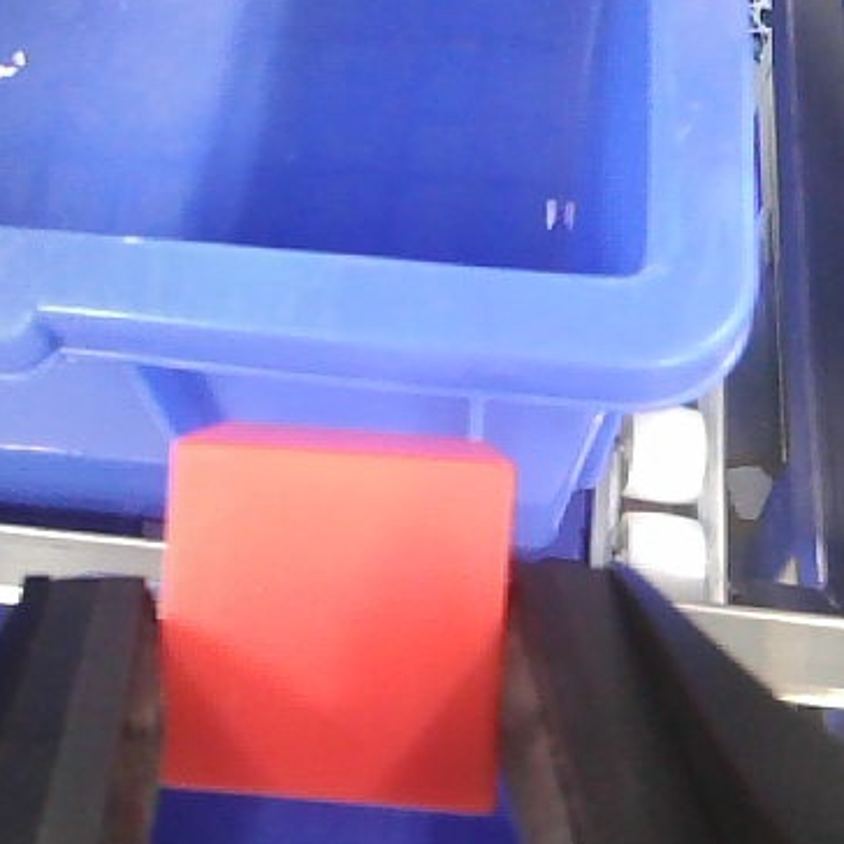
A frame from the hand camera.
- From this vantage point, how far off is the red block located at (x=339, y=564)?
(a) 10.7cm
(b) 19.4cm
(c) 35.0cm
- (a)
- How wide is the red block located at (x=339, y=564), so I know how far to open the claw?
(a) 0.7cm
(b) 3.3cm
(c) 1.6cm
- (b)
